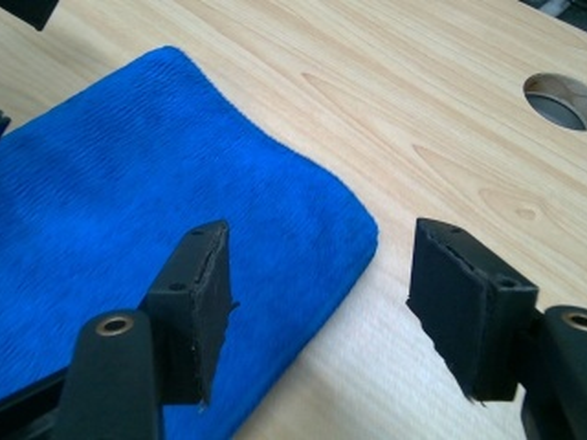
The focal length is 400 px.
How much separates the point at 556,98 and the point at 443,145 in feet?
0.306

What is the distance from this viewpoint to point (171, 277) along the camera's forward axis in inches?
2.90

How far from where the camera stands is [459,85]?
0.238m

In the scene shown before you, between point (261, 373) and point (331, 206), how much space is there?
7.1cm

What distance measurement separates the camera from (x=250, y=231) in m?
0.164

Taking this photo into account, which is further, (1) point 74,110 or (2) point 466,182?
(2) point 466,182

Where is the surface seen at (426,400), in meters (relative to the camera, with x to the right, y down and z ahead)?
(0.048, 0.065, 0.143)

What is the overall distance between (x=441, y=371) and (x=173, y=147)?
0.477ft

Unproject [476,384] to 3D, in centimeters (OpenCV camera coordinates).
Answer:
(3.5, 3.1, 7.6)

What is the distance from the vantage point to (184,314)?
69 mm

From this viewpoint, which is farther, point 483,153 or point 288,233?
point 483,153

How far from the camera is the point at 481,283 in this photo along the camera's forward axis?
7.3 centimetres

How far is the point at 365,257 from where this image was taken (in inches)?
6.43

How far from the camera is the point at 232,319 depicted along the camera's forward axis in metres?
0.143

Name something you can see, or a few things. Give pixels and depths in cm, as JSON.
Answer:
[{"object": "cloth", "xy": [81, 228], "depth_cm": 15.9}]

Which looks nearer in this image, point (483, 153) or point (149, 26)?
point (483, 153)

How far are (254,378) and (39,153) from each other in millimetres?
126

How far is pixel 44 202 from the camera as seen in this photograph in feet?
0.521
